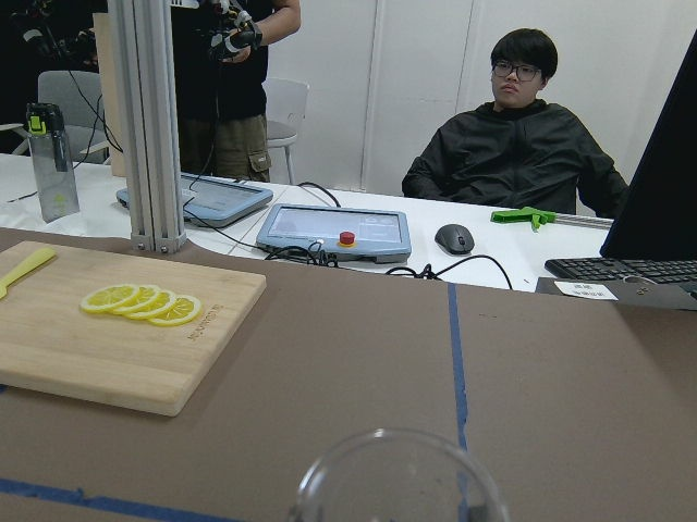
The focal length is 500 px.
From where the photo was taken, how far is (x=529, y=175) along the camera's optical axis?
157.2 cm

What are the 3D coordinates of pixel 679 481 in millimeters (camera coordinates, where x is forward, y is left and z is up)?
(393, -259, -175)

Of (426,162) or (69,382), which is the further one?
(426,162)

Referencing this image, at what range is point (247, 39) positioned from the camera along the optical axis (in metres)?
1.293

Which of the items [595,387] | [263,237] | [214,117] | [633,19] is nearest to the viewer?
[595,387]

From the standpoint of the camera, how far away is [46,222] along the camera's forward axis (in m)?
0.984

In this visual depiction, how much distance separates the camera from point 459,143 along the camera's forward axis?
66.02 inches

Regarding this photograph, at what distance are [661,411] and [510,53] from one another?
1.407 metres

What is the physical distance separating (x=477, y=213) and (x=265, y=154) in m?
0.830

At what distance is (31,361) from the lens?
17.27 inches

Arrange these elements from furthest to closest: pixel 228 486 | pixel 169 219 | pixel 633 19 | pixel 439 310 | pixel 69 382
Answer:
pixel 633 19 > pixel 169 219 > pixel 439 310 > pixel 69 382 > pixel 228 486

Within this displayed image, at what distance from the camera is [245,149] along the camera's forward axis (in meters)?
1.692

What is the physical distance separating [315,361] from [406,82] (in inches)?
85.06

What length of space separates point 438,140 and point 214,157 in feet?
2.508

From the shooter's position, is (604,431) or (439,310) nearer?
(604,431)

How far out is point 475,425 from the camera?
433 mm

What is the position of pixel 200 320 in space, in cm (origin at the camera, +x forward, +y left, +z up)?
(51.9, 15.3, -6.3)

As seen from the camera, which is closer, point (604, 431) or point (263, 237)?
point (604, 431)

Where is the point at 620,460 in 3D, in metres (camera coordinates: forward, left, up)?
(0.409, -0.220, -0.164)

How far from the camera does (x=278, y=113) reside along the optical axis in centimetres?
236.2

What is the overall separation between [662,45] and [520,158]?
1.241 metres

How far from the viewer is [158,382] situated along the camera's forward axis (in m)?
0.427

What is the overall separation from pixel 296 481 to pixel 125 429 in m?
0.145
